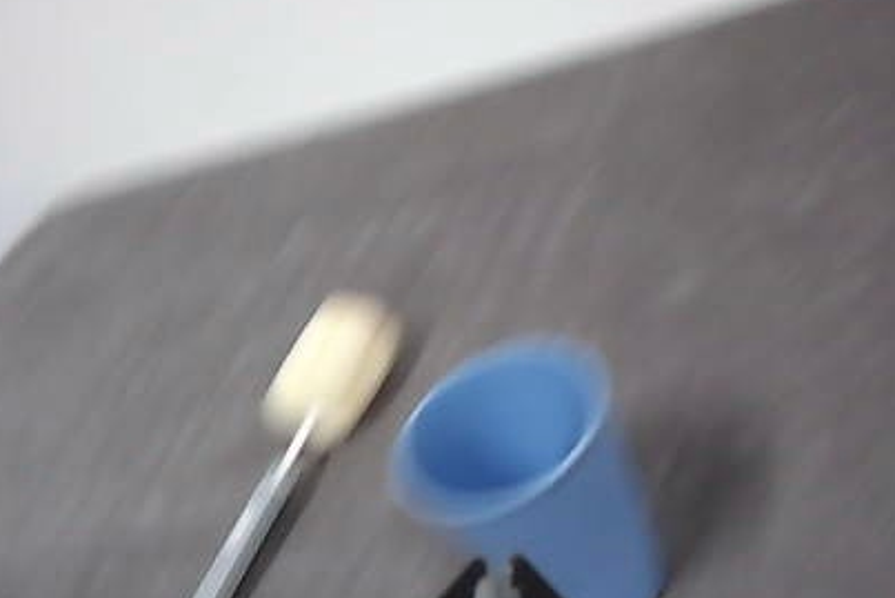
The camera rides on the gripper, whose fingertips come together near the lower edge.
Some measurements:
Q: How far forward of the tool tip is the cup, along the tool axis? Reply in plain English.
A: Looking down the gripper's axis, the fingertips are behind the cup by 26.1 cm.
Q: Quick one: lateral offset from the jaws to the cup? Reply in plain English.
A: In the left-right direction, the cup is displaced from the claw by 0.7 cm right.
